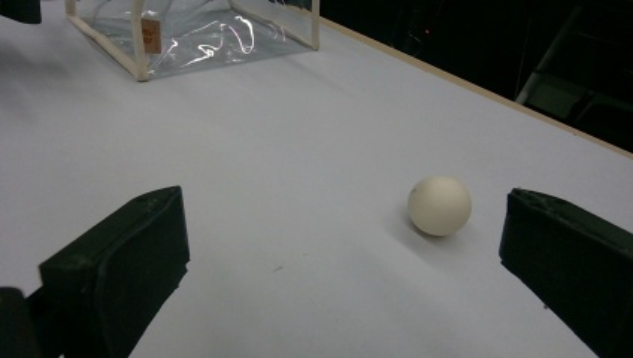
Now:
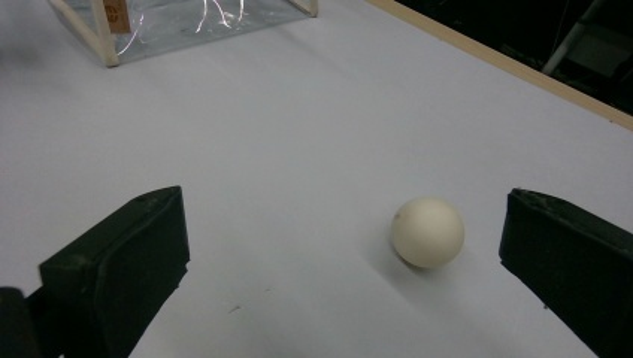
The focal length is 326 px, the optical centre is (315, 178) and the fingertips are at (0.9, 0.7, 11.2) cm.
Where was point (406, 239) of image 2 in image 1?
[423, 207]
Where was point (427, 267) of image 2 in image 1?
[441, 235]
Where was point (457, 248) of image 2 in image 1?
[466, 214]
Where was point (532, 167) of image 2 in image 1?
[515, 165]
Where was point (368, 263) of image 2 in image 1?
[387, 233]
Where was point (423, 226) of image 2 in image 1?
[438, 195]
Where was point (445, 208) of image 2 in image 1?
[455, 182]
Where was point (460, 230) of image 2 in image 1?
[468, 200]
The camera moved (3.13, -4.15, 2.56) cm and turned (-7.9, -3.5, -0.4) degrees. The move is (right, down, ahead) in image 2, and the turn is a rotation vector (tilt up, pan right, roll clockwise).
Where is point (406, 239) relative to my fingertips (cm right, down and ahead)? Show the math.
In image 1: (423, 207)
Lens distortion: small
Without the rotation = (423, 207) rotated by (7.9, 3.5, 0.4) degrees = (445, 163)
Disparity in y = 163 − 239 = -76 px
Pixels from centre = 163 − 178 = -15 px
Depth = (focal length × move down − pixels from centre × move ahead) / disparity = (326 × (-4.15) − (-15) × 2.56) / (-76) = (-1352.9 − (-38.4)) / (-76) = -1314.5 / (-76) = 17.3 cm
Right of the camera = (x − centre x) × depth / focal length = (406 − 315) × 17.3 / 326 = 4.8 cm
Down from the camera = (y − centre y) × depth / focal length = (239 − 178) × 17.3 / 326 = 3.2 cm
From the fingertips = (right, down, depth) − fingertips = (4.8, 3.2, 17.3) − (0.9, 0.7, 11.2) = (3.9, 2.5, 6.1) cm
Would the fingertips close on that exact spot? no
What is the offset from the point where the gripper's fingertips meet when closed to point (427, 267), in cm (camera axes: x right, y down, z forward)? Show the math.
In image 1: (441, 235)
Lens distortion: small
Without the rotation = (441, 235) rotated by (7.9, 3.5, 0.4) degrees = (462, 191)
Disparity in y = 191 − 267 = -76 px
Pixels from centre = 191 − 178 = 13 px
Depth = (focal length × move down − pixels from centre × move ahead) / disparity = (326 × (-4.15) − 13 × 2.56) / (-76) = (-1352.9 − 33.28) / (-76) = -1386.18 / (-76) = 18.2 cm
Right of the camera = (x − centre x) × depth / focal length = (427 − 315) × 18.2 / 326 = 6.3 cm
Down from the camera = (y − centre y) × depth / focal length = (267 − 178) × 18.2 / 326 = 5.0 cm
From the fingertips = (right, down, depth) − fingertips = (6.3, 5.0, 18.2) − (0.9, 0.7, 11.2) = (5.4, 4.3, 7.0) cm
Would the fingertips close on that exact spot? no
